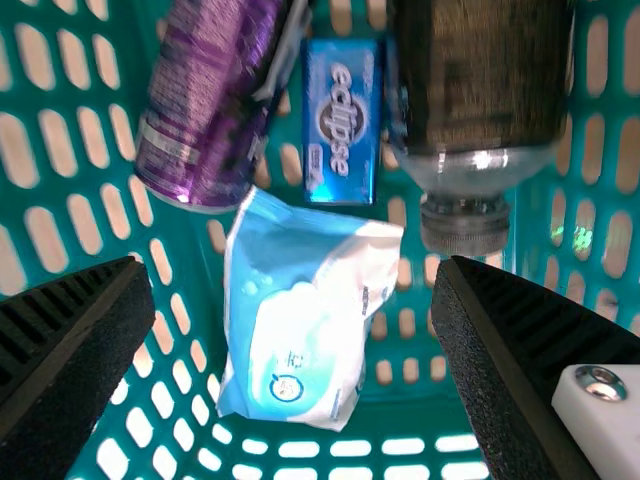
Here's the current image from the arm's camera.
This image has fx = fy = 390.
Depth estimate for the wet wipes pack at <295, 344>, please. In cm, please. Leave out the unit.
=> 19.8
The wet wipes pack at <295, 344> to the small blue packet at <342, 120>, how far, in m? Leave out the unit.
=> 0.113
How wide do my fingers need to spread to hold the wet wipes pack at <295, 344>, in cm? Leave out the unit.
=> 7.4
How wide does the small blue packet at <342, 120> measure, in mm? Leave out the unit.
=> 37
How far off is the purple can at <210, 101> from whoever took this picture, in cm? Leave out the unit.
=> 15.6
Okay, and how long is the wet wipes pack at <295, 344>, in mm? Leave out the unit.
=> 119
